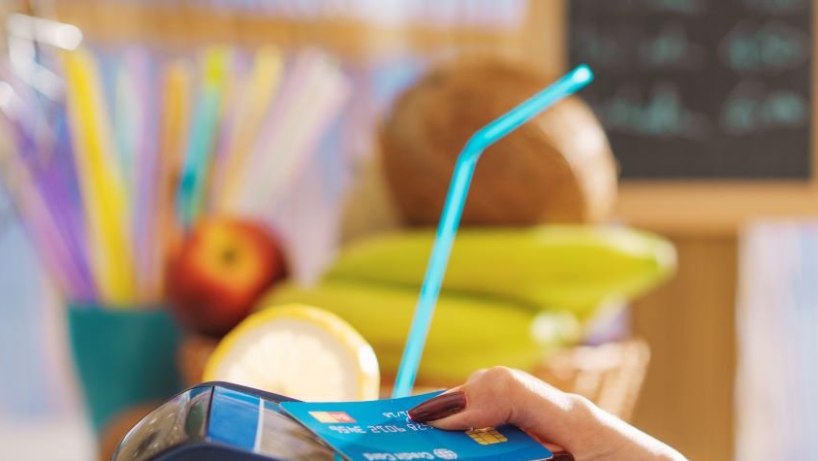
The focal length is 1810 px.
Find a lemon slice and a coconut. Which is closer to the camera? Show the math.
Lemon slice: pixel (297, 355), depth ≈ 65.7 cm
Coconut: pixel (506, 169), depth ≈ 94.4 cm
Compare the depths: 65.7 < 94.4
Closer: lemon slice
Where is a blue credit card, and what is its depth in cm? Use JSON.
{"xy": [408, 438], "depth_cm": 54.4}
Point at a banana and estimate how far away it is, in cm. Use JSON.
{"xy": [521, 264], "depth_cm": 91.6}
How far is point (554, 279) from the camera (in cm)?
92.7
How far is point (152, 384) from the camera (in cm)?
104.5
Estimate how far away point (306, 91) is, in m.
1.04
